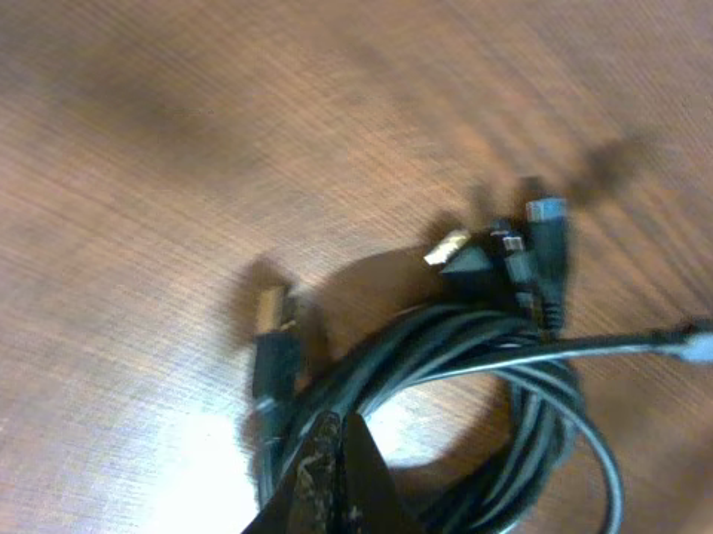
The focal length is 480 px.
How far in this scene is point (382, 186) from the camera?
14.4 centimetres

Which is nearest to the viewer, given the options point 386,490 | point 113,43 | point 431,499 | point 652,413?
point 386,490

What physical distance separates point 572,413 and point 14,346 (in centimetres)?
17.6

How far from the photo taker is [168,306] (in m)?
0.130

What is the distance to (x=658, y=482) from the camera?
259 mm

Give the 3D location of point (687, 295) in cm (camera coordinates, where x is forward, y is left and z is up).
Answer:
(21.8, -14.9, -1.3)

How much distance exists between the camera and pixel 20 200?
11.0 cm

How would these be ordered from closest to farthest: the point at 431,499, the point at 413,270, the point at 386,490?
1. the point at 386,490
2. the point at 413,270
3. the point at 431,499

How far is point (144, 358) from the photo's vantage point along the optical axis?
0.132 meters

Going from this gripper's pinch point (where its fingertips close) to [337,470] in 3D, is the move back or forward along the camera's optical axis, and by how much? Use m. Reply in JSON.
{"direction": "back", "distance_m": 0.026}

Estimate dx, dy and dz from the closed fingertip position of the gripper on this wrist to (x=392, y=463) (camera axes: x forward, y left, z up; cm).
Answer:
(8.5, -1.6, -4.0)

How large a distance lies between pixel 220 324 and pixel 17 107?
7.1 centimetres

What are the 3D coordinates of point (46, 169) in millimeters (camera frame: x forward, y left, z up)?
(110, 72, 23)

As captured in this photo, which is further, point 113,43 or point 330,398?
point 330,398

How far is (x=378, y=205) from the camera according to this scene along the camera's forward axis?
145 mm

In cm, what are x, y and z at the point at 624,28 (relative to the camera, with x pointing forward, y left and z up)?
(16.1, -8.9, 7.9)

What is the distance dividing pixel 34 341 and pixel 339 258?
3.29 inches

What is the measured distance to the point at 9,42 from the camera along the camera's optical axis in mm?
101

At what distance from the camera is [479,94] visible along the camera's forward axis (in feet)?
0.483

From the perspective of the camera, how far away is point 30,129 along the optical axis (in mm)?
107

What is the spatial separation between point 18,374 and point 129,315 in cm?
3.1

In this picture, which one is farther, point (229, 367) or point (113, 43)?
point (229, 367)

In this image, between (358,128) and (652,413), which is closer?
(358,128)

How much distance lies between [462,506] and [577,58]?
16.7 cm

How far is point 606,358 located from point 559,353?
0.066 metres

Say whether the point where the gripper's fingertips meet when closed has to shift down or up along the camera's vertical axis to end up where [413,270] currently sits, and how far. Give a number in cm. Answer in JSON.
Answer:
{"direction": "up", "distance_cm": 3.3}

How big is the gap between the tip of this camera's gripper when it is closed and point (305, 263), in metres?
0.060
